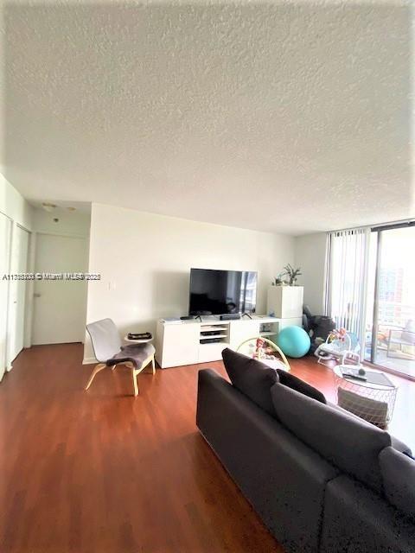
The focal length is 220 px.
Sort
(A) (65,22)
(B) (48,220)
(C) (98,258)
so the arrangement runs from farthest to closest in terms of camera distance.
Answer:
(B) (48,220)
(C) (98,258)
(A) (65,22)

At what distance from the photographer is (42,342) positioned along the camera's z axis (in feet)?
13.3

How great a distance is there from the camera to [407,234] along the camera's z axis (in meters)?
3.52

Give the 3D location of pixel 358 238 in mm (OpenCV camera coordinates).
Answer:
(2727, -695, 4055)

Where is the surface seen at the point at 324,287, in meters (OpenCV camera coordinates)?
(2.37, 0.22, 4.54)

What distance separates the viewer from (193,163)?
1970 millimetres

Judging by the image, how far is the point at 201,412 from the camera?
75.5 inches

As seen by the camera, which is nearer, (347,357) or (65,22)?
(65,22)

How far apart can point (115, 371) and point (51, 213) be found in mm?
3031

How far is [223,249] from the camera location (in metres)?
4.39

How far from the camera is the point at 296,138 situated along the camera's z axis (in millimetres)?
1556

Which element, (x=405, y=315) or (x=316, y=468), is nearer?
(x=316, y=468)

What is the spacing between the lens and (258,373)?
1468 millimetres

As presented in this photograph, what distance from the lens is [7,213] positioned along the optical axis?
2672 millimetres

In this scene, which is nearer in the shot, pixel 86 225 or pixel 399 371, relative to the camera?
pixel 399 371

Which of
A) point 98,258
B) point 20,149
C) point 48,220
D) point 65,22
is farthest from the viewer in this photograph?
point 48,220

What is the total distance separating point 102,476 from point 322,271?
4570mm

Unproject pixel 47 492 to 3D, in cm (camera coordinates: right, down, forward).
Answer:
(-98, 132, 137)

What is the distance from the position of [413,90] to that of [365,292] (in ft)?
11.3

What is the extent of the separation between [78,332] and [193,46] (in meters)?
4.61

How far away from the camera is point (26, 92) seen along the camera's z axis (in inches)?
49.1

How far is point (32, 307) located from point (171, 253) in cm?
263

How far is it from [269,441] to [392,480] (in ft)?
1.73
